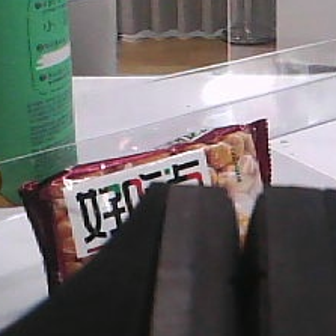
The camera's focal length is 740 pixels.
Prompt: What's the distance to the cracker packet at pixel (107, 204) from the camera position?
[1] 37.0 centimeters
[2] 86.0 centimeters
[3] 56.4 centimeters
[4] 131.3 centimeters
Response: 1

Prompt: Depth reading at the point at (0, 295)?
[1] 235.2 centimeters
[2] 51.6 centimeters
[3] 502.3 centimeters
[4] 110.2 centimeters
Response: 2

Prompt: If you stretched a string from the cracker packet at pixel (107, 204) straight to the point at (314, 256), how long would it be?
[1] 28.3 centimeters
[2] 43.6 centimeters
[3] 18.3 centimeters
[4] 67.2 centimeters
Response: 1

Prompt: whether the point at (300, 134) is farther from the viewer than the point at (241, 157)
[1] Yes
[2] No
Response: 1

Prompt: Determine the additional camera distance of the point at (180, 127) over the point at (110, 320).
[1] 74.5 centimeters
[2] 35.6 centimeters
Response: 2

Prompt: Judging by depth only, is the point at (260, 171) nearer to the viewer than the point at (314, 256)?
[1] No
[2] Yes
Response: 1

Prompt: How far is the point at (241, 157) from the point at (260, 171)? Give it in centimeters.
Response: 1.6 centimeters.

